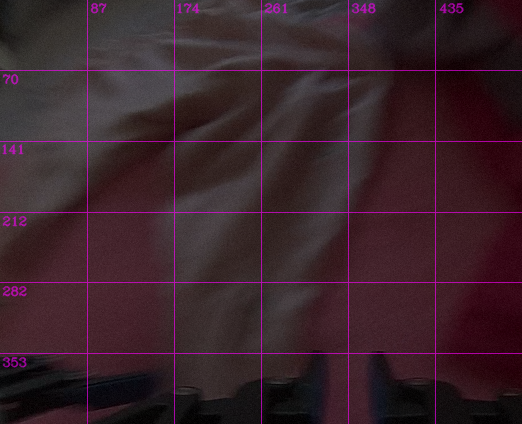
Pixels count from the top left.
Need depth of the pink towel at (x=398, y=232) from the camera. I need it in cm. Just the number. 22.1
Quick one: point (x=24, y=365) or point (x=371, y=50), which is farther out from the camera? point (x=371, y=50)
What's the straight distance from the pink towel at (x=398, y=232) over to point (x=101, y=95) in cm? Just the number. 39.6
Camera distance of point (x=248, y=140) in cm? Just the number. 28.6
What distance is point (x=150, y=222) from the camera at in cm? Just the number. 30.8
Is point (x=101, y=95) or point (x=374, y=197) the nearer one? point (x=374, y=197)
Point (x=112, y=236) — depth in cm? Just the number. 32.1
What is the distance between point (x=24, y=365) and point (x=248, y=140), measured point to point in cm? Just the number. 20.2
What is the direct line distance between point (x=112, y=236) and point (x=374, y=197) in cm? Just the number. 19.9
